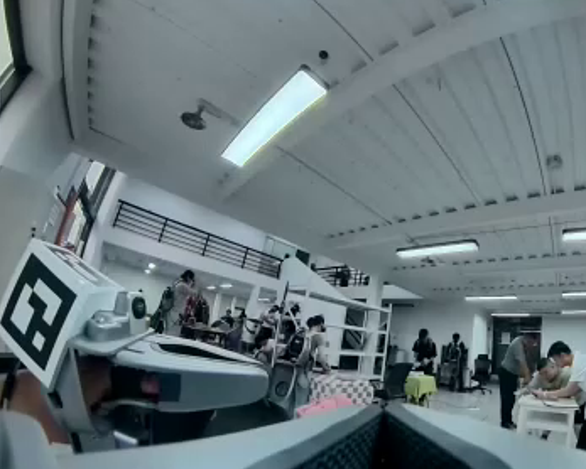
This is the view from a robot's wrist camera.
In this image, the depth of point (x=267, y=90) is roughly 1.94 meters.
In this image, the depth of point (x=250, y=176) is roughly 2.75 meters.
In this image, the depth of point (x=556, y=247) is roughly 2.40 meters.
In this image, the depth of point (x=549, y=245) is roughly 2.45 meters.
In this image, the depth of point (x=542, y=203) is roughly 1.73 meters.
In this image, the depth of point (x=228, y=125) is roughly 2.41 meters.
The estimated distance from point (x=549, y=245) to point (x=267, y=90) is 4.08 meters.
